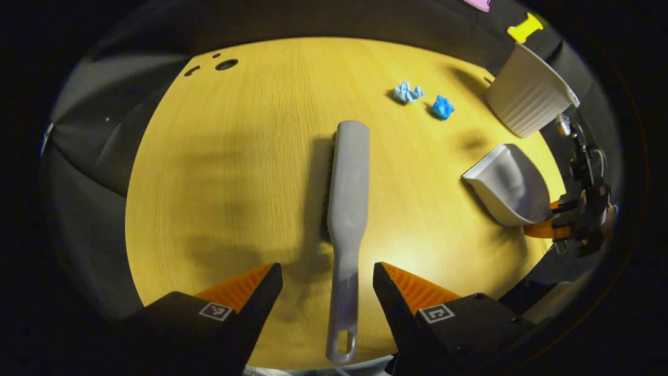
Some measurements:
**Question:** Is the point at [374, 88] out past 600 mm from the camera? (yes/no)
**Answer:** no

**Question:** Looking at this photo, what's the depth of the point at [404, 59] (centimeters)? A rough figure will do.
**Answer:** 35 cm

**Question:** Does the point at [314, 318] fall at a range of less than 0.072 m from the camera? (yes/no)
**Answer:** no

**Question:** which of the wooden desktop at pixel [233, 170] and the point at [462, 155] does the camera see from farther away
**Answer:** the point at [462, 155]

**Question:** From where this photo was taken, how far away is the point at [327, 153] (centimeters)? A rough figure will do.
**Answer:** 24 cm

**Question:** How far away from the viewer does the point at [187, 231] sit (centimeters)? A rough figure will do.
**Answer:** 18 cm

